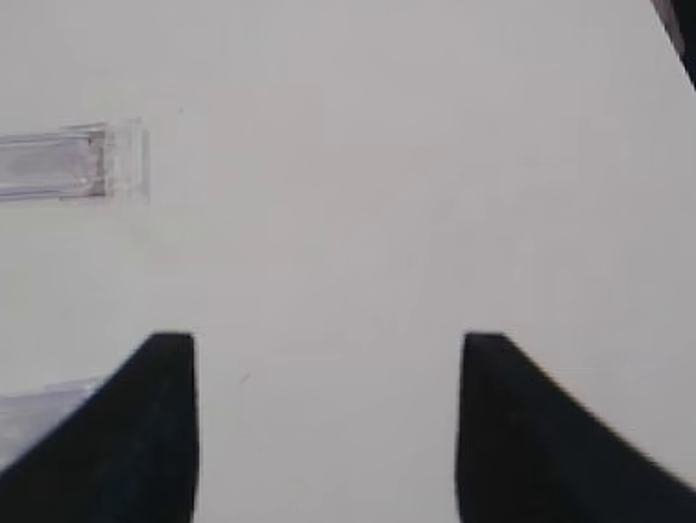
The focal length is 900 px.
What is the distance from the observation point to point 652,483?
0.083m

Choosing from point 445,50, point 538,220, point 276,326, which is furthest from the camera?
point 445,50

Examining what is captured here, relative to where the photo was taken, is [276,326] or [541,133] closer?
[276,326]

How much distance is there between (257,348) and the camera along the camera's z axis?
1.157ft

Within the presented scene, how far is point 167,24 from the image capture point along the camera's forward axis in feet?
1.460

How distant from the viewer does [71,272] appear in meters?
0.363

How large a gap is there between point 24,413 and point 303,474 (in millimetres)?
103

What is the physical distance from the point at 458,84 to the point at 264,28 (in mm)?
102

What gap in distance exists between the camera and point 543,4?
481 mm

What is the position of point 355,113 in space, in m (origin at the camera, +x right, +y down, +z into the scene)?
(0.004, -0.070, 0.425)

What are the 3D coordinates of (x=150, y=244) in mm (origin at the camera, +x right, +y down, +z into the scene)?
(-82, -7, 374)

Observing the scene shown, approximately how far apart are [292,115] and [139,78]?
0.248ft

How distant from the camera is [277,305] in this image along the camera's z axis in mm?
364

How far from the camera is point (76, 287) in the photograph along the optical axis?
0.360 metres

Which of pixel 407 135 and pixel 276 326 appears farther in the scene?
pixel 407 135

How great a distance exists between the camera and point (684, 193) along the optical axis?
418 mm

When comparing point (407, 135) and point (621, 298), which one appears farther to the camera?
point (407, 135)

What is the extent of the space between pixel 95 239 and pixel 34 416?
7.9 cm

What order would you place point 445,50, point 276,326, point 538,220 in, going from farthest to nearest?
point 445,50 > point 538,220 > point 276,326

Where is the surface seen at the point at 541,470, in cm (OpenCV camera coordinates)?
(1.8, 1.9, 8.6)

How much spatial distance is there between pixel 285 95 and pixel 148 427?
347mm

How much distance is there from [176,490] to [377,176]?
12.05 inches

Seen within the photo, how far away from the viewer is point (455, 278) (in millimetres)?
380
